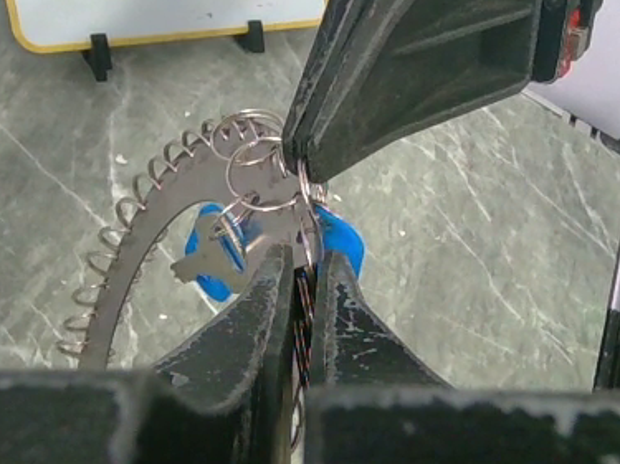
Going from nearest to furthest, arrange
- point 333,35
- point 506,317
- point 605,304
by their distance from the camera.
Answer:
point 333,35, point 506,317, point 605,304

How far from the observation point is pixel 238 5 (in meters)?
0.610

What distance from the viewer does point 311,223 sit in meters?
0.170

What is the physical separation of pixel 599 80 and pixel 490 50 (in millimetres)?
639

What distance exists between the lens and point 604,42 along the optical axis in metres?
0.700

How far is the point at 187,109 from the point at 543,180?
37.2 cm

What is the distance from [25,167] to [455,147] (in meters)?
0.401

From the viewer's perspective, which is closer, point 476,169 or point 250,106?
point 250,106

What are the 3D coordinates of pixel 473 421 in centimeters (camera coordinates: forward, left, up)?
(3.4, -0.8, -1.0)

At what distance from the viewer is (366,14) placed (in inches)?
5.96

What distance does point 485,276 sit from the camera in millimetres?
592

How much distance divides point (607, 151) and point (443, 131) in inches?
8.44

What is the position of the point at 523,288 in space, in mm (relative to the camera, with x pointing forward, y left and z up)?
(598, -199, -52)

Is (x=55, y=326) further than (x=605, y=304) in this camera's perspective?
No

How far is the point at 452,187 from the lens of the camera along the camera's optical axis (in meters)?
0.632

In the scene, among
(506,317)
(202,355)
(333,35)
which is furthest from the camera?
(506,317)

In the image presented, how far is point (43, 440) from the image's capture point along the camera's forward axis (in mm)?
34

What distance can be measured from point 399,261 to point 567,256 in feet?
0.610

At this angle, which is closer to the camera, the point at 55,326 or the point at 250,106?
the point at 55,326

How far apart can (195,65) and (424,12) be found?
48.3 centimetres

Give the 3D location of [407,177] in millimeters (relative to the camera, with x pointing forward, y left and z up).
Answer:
(621, -95, 53)

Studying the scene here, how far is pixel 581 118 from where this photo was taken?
0.787m

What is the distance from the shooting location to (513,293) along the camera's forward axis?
0.592 meters
